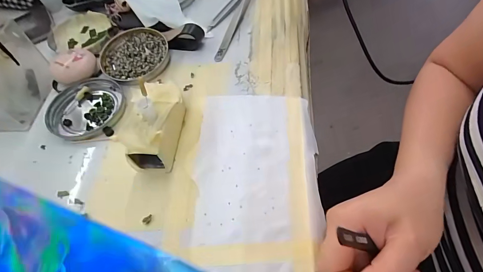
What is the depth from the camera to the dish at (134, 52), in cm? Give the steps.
Edge pixels: (99, 56), (169, 56)
Real size across the line of sight ≈ 8.3 cm
Apparent size = 169 - 99 = 70 px
Focal length ≈ 290 px
Distance from the camera = focal length * real size / apparent size = 290 * 8.3 / 70 = 34.4 cm
